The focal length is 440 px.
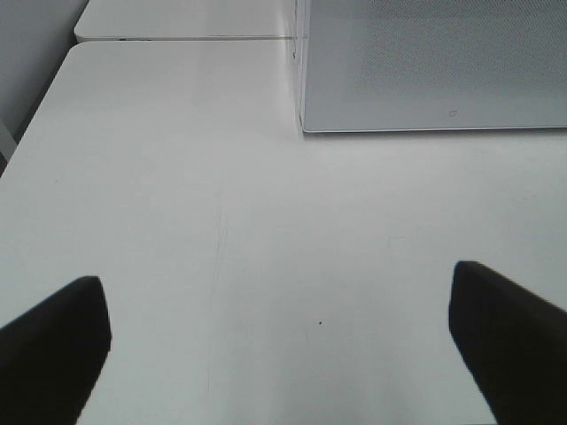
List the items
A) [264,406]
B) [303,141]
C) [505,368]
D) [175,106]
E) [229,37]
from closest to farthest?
[505,368] → [264,406] → [303,141] → [175,106] → [229,37]

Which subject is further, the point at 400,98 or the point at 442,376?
the point at 400,98

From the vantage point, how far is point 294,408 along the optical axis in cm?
33.8

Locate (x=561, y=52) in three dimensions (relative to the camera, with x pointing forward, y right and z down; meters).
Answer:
(0.457, 0.290, -0.146)

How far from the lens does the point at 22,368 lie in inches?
3.29

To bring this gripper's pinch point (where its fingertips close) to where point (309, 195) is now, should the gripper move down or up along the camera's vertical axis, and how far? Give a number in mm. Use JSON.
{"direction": "up", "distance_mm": 30}

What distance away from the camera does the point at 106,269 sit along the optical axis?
1.377 feet

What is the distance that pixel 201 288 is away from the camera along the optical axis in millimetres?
406

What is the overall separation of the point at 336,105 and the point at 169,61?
0.963 ft

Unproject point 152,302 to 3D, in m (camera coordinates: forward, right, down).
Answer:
(0.397, -0.117, 0.099)

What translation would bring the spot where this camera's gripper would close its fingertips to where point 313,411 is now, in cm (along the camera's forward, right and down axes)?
(21.6, 2.4, 13.5)

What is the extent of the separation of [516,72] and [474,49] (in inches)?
2.41

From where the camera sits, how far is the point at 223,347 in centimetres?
37.0

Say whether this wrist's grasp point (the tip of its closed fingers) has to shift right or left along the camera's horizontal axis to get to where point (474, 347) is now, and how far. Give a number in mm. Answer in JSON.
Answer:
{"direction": "right", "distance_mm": 48}

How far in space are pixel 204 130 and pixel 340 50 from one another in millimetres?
203

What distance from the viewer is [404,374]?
354mm

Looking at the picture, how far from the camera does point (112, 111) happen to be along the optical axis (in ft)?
1.90

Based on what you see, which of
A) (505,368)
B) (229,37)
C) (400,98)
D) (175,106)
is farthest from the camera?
(229,37)

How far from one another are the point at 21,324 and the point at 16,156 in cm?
51.0

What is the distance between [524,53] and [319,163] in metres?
0.24

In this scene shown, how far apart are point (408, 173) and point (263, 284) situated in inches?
8.47

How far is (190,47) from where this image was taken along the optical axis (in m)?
0.68

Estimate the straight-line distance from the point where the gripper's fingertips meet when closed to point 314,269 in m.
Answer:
0.30

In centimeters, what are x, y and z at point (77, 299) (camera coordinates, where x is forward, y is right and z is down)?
(10.4, -4.8, 2.5)

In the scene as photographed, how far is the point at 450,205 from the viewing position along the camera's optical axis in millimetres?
469

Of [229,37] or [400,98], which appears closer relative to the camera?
[400,98]

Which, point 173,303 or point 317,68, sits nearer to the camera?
point 173,303
